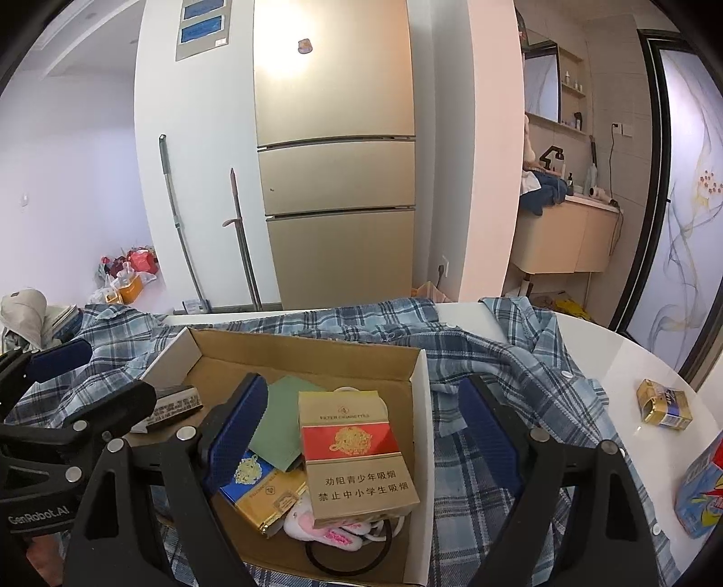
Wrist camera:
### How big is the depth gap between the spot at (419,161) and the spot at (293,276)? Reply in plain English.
28.1 centimeters more distance.

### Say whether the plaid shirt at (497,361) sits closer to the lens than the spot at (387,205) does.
yep

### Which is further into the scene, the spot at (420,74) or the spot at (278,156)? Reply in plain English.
It's the spot at (420,74).

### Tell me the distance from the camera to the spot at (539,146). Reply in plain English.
The spot at (539,146) sits about 118.0 centimeters away.

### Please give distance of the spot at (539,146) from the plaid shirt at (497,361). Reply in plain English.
I'd say 165.4 centimeters.

